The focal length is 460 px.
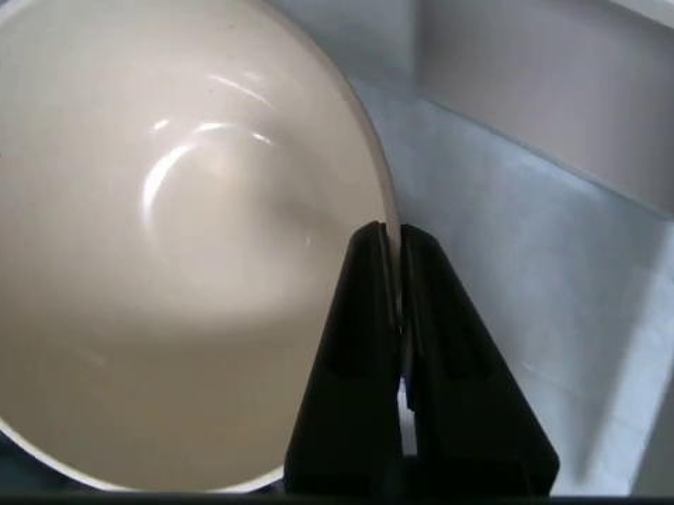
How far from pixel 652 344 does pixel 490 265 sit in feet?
0.792

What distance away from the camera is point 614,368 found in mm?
615

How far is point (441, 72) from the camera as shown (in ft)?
1.782

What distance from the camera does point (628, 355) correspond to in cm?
61.2

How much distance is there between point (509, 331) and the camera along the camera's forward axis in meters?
0.641

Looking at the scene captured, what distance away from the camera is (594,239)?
0.621m

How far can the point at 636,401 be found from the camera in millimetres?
609

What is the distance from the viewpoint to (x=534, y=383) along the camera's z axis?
2.081 ft

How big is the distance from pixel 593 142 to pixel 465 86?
16.1 centimetres

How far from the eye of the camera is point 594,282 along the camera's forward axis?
2.037 ft

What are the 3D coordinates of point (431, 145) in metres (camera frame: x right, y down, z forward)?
(0.137, -0.156, 0.663)

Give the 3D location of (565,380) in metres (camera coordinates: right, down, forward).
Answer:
(0.318, 0.180, 0.626)

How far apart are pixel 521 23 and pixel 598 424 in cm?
53.5

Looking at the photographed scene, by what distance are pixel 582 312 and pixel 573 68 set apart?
323mm
